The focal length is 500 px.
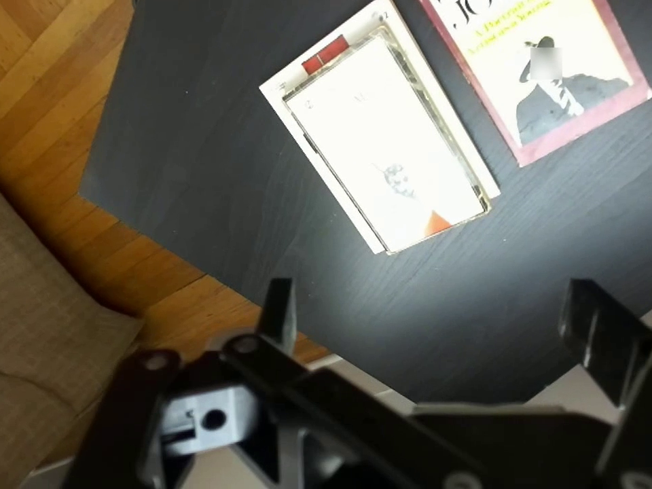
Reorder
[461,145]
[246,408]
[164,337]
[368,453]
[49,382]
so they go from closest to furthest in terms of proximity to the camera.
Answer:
1. [368,453]
2. [246,408]
3. [461,145]
4. [49,382]
5. [164,337]

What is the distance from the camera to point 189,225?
1.782 feet

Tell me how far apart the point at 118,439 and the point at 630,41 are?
1.406 feet

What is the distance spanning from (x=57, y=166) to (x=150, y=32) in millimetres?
867

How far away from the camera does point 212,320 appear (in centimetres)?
130.6

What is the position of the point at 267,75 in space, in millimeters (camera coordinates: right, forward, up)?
(-52, 444, 150)

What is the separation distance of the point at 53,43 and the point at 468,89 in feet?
3.149

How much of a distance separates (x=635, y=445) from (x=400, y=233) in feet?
1.367

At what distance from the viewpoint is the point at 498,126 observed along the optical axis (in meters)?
0.417

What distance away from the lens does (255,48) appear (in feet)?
1.424

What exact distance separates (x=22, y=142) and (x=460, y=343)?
1111 mm

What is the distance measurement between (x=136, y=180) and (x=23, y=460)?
2.542ft

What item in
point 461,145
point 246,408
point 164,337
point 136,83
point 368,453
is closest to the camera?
point 368,453

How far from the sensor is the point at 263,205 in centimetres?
50.9

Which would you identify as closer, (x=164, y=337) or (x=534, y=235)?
(x=534, y=235)

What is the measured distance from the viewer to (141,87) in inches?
18.79

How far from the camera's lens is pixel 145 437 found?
8.6 centimetres

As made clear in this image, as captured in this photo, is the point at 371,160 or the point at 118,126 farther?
the point at 118,126

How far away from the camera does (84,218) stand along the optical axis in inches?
48.57

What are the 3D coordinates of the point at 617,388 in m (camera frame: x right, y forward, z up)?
(0.075, 0.127, -0.037)

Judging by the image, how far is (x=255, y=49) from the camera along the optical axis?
43.4cm

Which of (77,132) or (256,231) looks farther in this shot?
(77,132)

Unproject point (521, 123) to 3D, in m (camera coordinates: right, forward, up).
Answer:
(0.162, 0.411, 0.101)
